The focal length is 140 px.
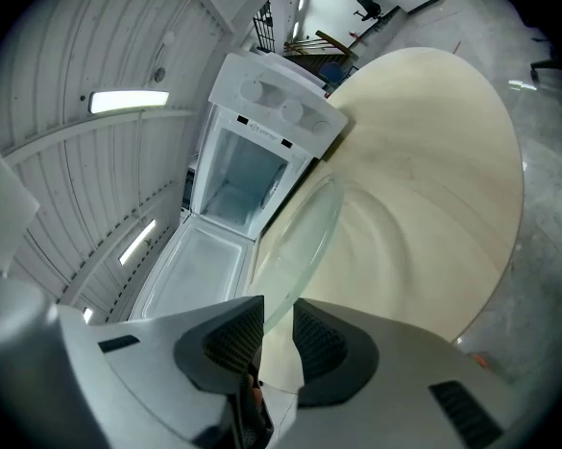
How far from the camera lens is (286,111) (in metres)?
0.208

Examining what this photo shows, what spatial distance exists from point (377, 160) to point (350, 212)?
7.5cm

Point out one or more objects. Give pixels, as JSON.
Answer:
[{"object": "plate", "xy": [300, 248]}]

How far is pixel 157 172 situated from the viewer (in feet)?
8.200

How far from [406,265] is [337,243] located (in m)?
0.084

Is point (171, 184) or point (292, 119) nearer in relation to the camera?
point (292, 119)

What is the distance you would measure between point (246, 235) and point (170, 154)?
12.172ft

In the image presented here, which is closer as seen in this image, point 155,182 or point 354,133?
point 354,133

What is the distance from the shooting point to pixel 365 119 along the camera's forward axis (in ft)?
0.673

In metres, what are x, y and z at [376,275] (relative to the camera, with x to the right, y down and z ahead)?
(0.078, 0.042, 0.103)

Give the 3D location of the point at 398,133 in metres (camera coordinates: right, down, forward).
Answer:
(0.142, -0.109, 0.131)

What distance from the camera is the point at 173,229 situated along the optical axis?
13.360 ft

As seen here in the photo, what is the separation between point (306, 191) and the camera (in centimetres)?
31.4

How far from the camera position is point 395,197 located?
4.52 inches

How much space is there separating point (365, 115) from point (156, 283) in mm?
569

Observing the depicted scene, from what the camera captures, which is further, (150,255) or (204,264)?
(150,255)

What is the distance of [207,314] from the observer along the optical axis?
0.069 metres

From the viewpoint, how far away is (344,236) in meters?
0.159
